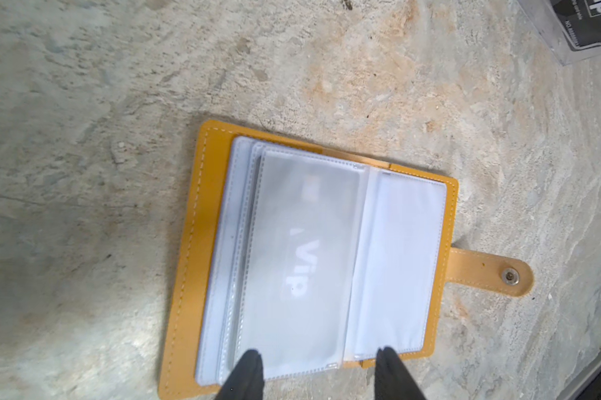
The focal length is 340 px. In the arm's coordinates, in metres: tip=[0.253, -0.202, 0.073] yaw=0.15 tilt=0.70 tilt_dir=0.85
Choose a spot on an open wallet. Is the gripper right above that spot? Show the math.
Open wallet: pixel (187, 259)
Where the gripper would land: (249, 291)
Offset right in the image ≈ -0.024 m
Offset up in the image ≈ 0.016 m
Image right, in the arm's axes = (cos(yaw), sin(yaw)) = (cos(0.15), sin(0.15)) = (0.989, 0.149)
Image up, in the arm's axes = (-sin(yaw), cos(yaw)) = (-0.149, 0.989)
Move = offset right * image right + offset up * image up = -0.024 * (0.989, 0.149) + 0.016 * (-0.149, 0.989) = (-0.026, 0.012) m
New position = tip + move = (0.253, -0.202) + (-0.026, 0.012) = (0.227, -0.190) m
Length of the move = sqrt((-0.026)^2 + 0.012^2) = 0.029 m
Lined up (within 0.02 m)? 0.029 >= 0.02, so no
